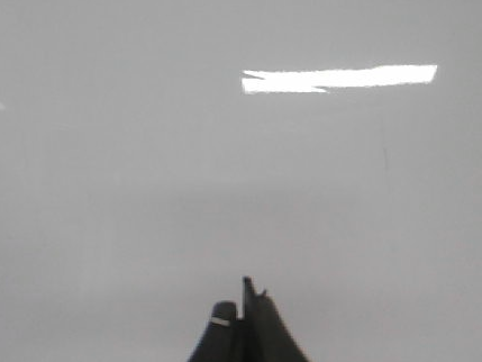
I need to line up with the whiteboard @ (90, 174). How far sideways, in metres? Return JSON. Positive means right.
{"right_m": -0.100}
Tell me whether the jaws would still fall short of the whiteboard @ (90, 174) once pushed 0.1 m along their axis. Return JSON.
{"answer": true}
